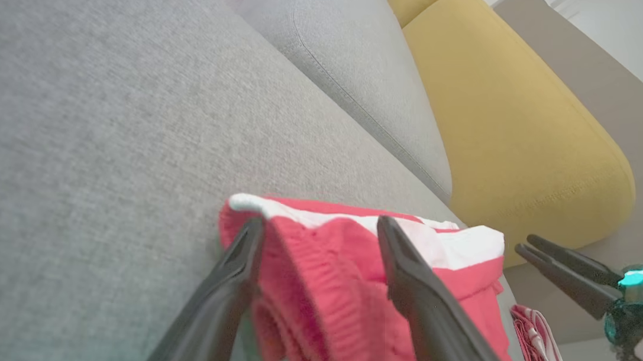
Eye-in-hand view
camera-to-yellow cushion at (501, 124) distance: 77.4 cm
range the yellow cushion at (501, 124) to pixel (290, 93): 74.5 cm
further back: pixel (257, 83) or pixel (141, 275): Pixel (257, 83)
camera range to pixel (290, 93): 23.0 cm
